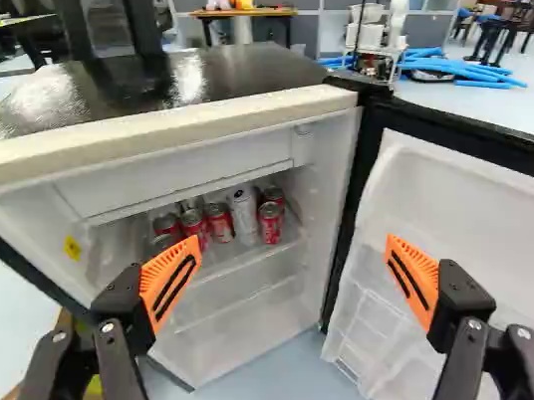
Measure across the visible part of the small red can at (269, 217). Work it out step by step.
Actual size ≈ 10.6 cm
Edges: (269, 201), (269, 243)
Apparent size = 243 - 201 = 42 px
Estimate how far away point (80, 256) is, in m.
0.317
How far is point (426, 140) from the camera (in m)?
0.273
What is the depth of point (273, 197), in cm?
58.5
